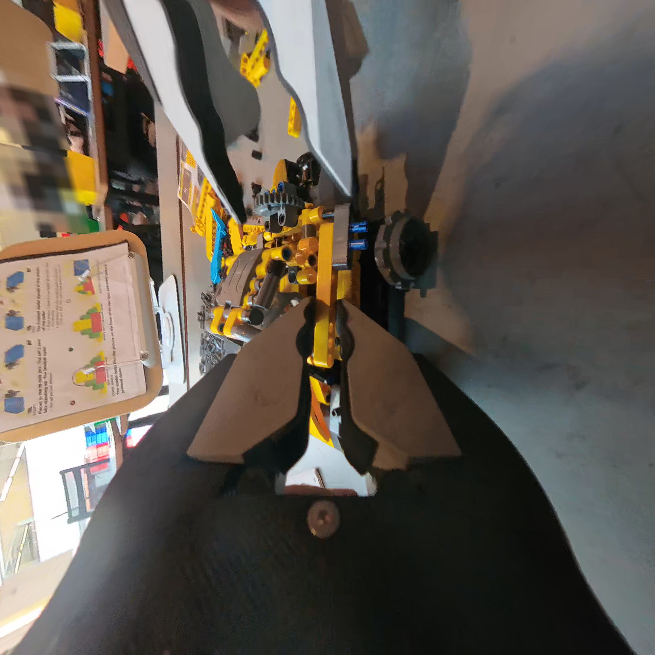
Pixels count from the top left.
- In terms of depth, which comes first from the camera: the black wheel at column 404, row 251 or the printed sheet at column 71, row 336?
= black wheel
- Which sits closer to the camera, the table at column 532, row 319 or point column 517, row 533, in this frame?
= point column 517, row 533
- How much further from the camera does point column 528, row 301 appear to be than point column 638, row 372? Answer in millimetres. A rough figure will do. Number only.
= 23
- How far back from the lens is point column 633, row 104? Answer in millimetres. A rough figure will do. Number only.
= 96
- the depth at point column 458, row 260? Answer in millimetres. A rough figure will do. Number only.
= 143
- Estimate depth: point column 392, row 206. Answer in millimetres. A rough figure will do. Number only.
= 171
